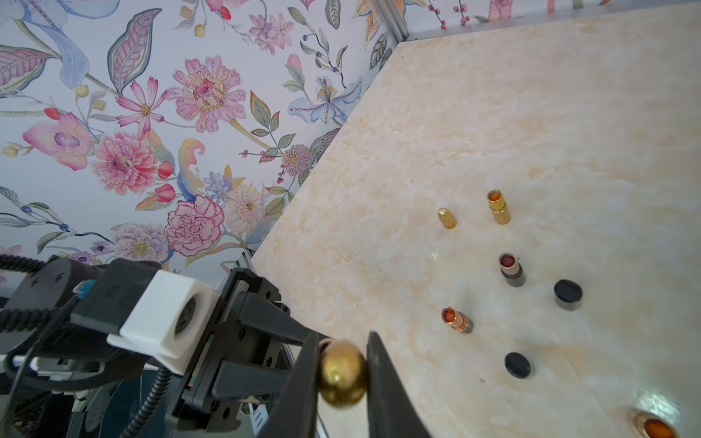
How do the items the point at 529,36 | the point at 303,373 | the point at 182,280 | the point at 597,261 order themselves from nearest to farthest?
the point at 303,373, the point at 182,280, the point at 597,261, the point at 529,36

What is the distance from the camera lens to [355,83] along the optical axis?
0.70 metres

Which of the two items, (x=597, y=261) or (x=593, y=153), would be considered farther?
(x=593, y=153)

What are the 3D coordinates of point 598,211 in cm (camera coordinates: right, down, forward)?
(28.5, 0.2, 27.2)

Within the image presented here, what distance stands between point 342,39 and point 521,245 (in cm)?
60.6

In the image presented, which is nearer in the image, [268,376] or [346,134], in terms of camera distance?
[268,376]

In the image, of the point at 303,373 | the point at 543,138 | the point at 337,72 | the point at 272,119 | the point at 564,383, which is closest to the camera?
the point at 303,373

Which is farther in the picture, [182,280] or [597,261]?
[597,261]

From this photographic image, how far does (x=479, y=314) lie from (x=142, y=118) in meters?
0.66

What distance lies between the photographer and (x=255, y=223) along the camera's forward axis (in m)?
0.70

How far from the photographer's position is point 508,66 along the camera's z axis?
0.43m

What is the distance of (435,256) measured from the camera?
0.36 metres

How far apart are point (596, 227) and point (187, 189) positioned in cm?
71.7

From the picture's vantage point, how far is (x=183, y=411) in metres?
0.15

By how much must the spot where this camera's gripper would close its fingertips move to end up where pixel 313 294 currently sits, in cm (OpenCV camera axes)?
(-5.7, 10.4, 38.6)

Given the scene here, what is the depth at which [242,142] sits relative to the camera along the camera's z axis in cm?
60.5

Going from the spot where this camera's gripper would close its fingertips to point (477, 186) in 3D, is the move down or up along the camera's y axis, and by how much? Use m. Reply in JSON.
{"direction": "up", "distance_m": 0.084}

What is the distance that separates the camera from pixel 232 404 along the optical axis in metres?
0.16

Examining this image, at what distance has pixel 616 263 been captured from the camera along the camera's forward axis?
9.71 inches

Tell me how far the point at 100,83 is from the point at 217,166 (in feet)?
0.76

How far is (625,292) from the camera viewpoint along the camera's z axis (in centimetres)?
23.5

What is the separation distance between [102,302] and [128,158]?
53.6 centimetres

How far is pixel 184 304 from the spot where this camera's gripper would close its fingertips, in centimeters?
7.6

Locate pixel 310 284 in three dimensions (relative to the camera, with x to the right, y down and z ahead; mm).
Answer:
(-64, 142, 498)

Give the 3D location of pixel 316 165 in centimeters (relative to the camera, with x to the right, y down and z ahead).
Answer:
(-7.0, -11.5, 67.2)

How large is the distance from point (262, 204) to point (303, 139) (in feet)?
0.68

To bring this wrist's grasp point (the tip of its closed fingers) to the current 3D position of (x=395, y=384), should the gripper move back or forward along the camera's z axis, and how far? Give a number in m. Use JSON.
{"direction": "back", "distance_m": 0.024}
